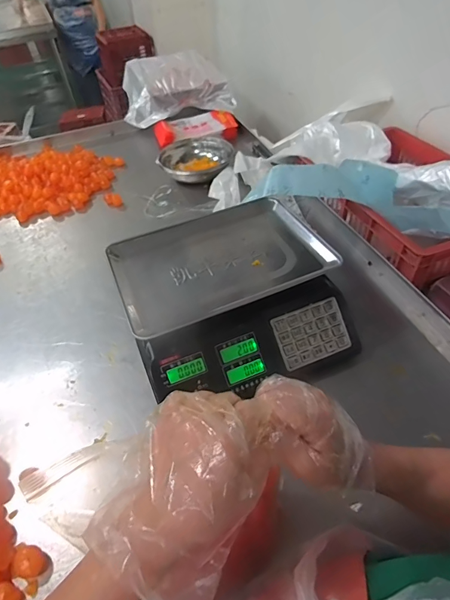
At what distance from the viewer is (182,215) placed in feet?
3.135

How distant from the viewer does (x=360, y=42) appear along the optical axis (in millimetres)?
1119

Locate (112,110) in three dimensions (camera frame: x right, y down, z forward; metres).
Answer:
(-0.734, -1.230, 2.457)

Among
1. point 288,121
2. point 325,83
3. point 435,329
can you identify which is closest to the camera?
point 435,329

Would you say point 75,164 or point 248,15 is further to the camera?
point 248,15

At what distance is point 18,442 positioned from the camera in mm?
568

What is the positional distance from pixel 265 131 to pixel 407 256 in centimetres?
145.5

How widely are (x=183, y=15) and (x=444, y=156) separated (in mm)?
1874

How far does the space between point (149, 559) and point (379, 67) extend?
124.4cm

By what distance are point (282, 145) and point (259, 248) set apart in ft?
2.597

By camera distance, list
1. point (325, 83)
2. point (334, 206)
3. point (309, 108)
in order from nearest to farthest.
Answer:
point (334, 206) < point (325, 83) < point (309, 108)

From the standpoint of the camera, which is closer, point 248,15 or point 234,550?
point 234,550

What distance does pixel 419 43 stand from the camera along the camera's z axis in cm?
91.6

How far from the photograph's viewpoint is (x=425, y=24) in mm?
887

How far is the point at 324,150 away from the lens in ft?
3.162

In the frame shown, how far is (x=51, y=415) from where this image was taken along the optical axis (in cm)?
59.9

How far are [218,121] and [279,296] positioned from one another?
0.901 metres

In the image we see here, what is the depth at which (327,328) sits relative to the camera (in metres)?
0.603

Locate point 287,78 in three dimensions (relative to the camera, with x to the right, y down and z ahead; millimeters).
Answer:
(250, -890, 1524)

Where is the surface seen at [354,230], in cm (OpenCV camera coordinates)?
(28.0, -14.9, 82.0)

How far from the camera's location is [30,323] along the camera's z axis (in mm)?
742

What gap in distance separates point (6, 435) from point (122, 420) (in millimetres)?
176

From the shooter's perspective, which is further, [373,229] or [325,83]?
[325,83]
